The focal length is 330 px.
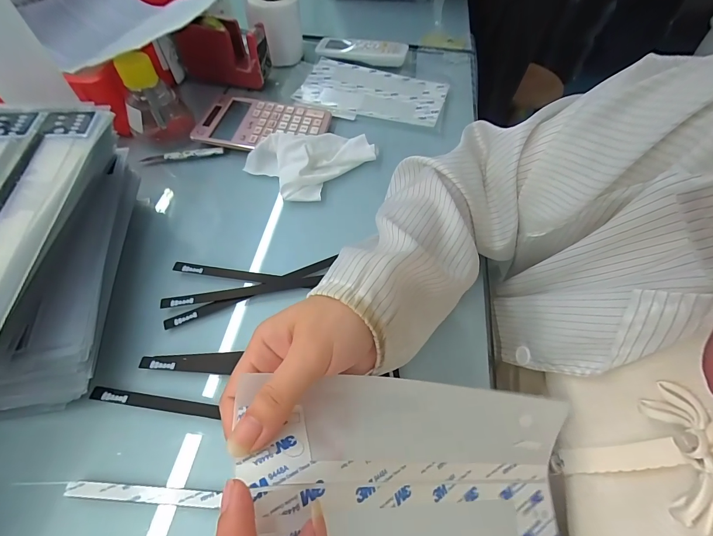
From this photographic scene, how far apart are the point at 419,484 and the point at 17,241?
0.32 m

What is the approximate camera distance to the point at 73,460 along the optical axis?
260 millimetres

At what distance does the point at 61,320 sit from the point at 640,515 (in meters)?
0.42

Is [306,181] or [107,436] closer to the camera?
[107,436]

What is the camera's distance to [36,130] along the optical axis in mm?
304

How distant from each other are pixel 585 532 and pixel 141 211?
1.722 feet

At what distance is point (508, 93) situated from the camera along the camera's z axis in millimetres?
1011

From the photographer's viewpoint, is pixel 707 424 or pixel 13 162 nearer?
pixel 707 424

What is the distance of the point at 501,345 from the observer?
0.34 metres

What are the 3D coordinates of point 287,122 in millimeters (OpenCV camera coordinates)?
(-98, -208, 479)

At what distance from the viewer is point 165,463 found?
0.26 m

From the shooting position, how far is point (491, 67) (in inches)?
34.88

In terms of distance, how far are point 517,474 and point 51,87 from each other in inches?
23.09

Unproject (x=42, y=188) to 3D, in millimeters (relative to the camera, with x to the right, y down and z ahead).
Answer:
(-250, -63, 267)

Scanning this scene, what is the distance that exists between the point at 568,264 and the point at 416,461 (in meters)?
0.19

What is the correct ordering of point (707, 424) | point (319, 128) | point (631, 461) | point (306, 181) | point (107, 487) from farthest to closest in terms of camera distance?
point (319, 128)
point (306, 181)
point (107, 487)
point (631, 461)
point (707, 424)

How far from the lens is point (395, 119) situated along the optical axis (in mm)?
497

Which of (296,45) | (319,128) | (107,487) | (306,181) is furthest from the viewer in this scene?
(296,45)

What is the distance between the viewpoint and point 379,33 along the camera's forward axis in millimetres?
864

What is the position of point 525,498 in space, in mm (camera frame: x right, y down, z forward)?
(119, 162, 235)

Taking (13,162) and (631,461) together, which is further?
(13,162)

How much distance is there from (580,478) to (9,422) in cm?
43.6

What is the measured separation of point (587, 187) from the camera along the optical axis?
238mm
